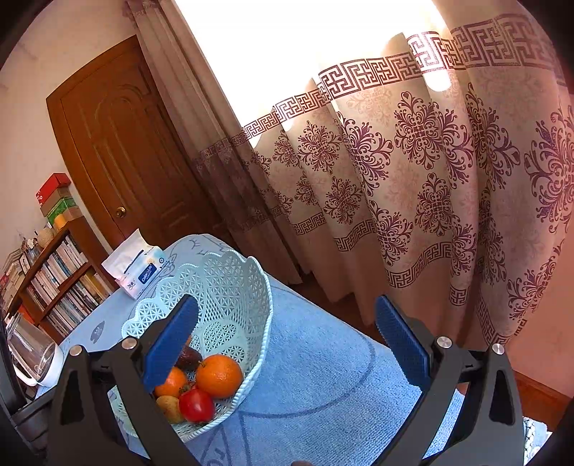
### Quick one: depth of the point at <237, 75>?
Approximately 23 inches.

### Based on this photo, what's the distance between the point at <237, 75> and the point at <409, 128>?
Approximately 23 inches.

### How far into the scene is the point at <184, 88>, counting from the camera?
Approximately 31 inches.

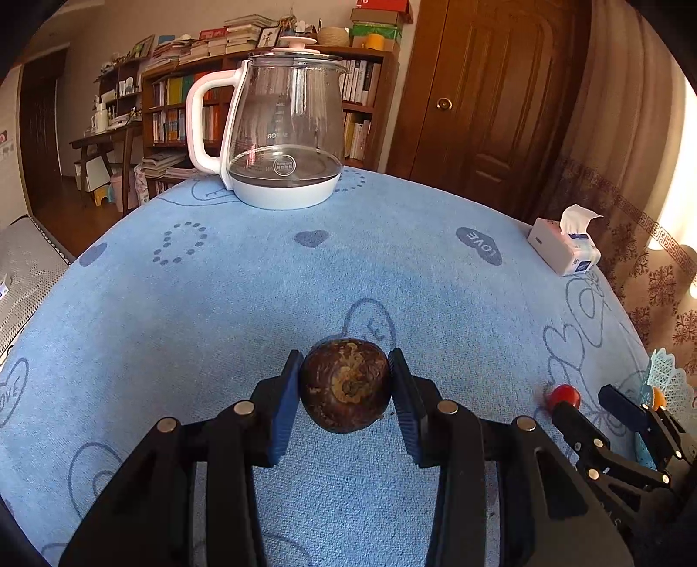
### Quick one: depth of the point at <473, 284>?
Approximately 10 inches.

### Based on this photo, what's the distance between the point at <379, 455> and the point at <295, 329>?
Approximately 4 inches.

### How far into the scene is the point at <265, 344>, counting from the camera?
Approximately 7 inches.

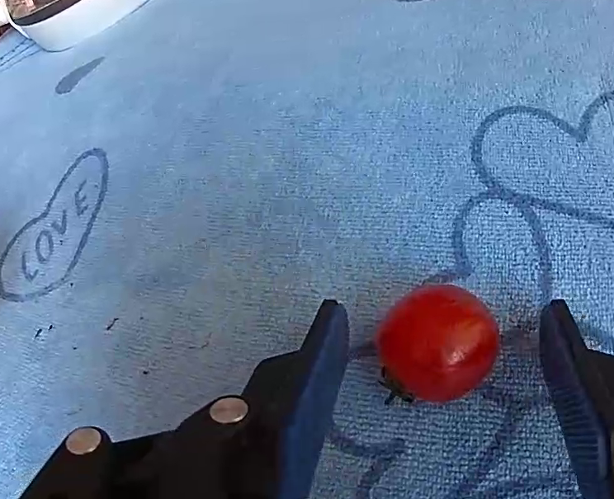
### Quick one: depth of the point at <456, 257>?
Approximately 6 inches.

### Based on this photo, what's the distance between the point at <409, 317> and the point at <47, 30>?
Approximately 14 inches.

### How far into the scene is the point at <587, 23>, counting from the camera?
Approximately 7 inches.

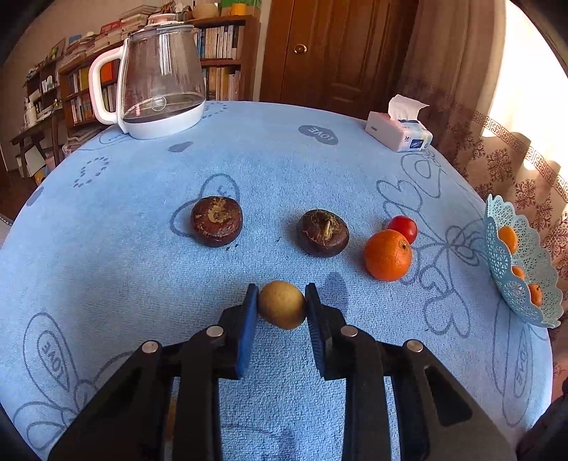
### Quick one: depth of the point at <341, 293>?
Approximately 6 inches.

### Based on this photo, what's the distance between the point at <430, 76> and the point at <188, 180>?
Approximately 44 inches.

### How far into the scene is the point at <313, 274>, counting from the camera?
Approximately 6 inches.

